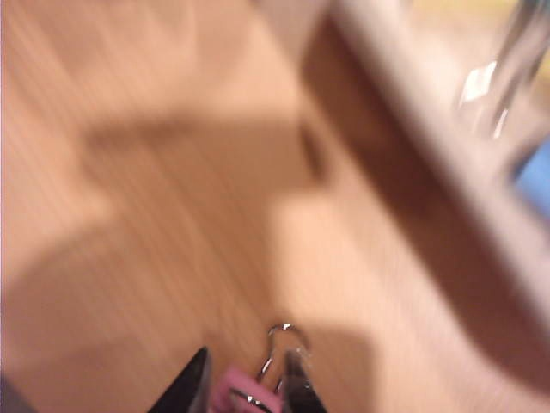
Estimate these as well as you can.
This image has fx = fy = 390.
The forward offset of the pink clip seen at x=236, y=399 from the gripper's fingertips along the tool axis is 1.1cm.
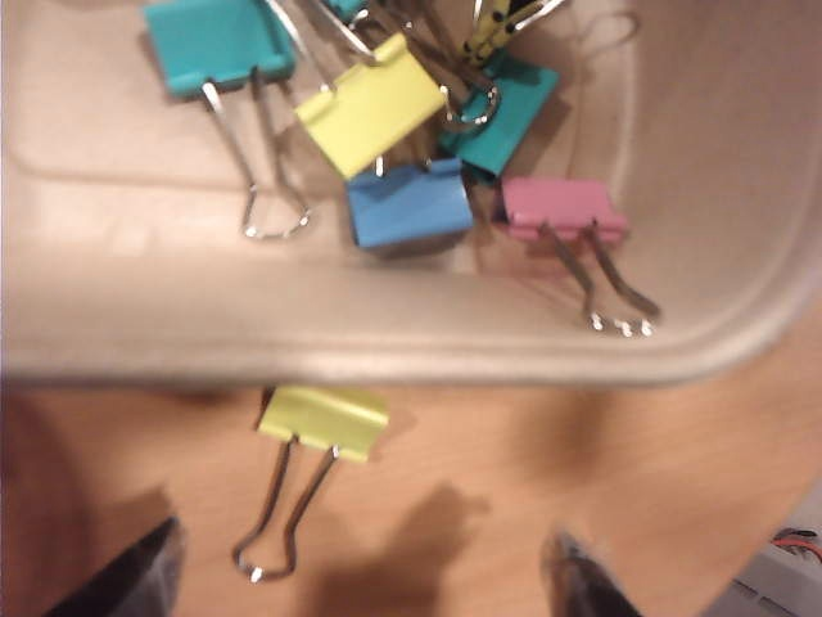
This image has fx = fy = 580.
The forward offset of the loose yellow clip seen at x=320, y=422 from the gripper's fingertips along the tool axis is 3.9cm.
